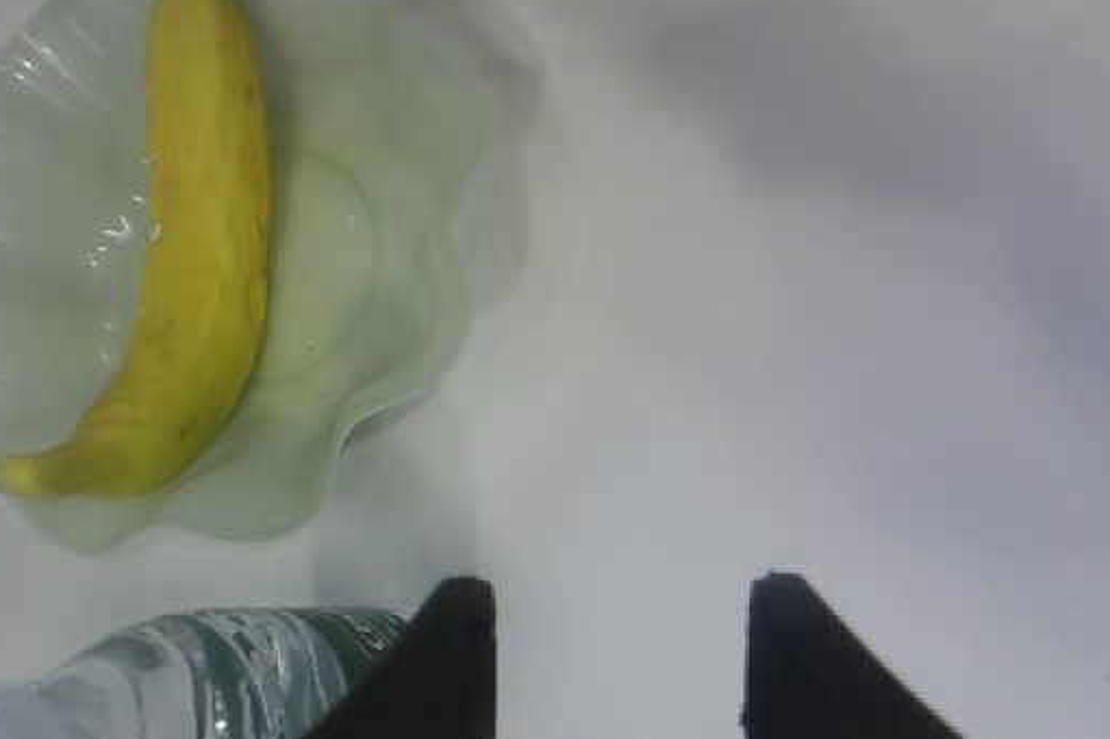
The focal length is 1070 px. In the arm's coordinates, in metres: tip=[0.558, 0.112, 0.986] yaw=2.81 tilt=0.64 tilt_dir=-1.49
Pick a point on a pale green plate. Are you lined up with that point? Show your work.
Pale green plate: pixel (35, 220)
Spot straight below the gripper: (812, 622)
Error right in the picture ~ -0.274 m
Error up in the picture ~ 0.142 m
Picture right, in the arm's axes = (cos(yaw), sin(yaw)) = (cos(2.81), sin(2.81)) = (-0.946, 0.326)
Picture up, in the arm's axes = (-sin(yaw), cos(yaw)) = (-0.326, -0.946)
Move = error right * picture right + error up * picture up = -0.274 * (-0.946, 0.326) + 0.142 * (-0.326, -0.946) = (0.213, -0.224) m
Target = tip + move = (0.558, 0.112) + (0.213, -0.224) = (0.771, -0.112) m
Length of the move = sqrt(0.213**2 + (-0.224)**2) = 0.309 m
Lined up (within 0.02 m)? 0.309 >= 0.02, so no
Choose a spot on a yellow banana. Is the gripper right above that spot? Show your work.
Yellow banana: pixel (174, 390)
Spot straight below the gripper: (812, 622)
Error right in the picture ~ -0.197 m
Error up in the picture ~ 0.072 m
Picture right, in the arm's axes = (cos(yaw), sin(yaw)) = (cos(2.81), sin(2.81)) = (-0.946, 0.326)
Picture up, in the arm's axes = (-sin(yaw), cos(yaw)) = (-0.326, -0.946)
Move = error right * picture right + error up * picture up = -0.197 * (-0.946, 0.326) + 0.072 * (-0.326, -0.946) = (0.163, -0.132) m
Target = tip + move = (0.558, 0.112) + (0.163, -0.132) = (0.721, -0.020) m
Length of the move = sqrt(0.163**2 + (-0.132)**2) = 0.210 m
Lined up (within 0.02 m)? 0.210 >= 0.02, so no
